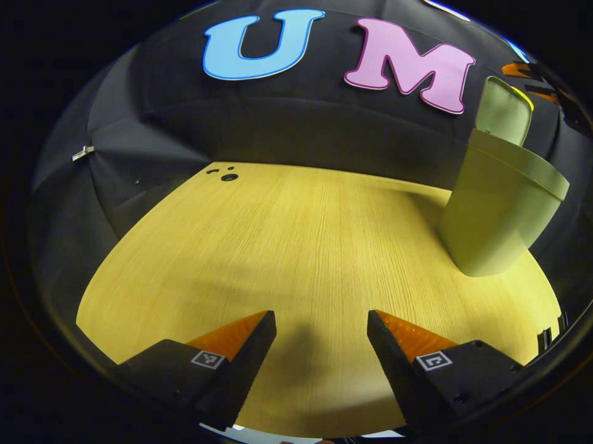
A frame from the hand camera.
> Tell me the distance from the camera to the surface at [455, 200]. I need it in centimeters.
30.8 centimetres
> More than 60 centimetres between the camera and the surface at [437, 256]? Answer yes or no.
no
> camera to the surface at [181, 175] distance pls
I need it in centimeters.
60.8 centimetres
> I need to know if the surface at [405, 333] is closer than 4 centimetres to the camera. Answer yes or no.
no
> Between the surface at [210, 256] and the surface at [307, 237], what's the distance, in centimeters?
17.8 centimetres
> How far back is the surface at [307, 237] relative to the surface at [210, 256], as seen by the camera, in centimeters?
4.7 centimetres
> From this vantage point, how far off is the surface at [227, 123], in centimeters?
49.8 centimetres
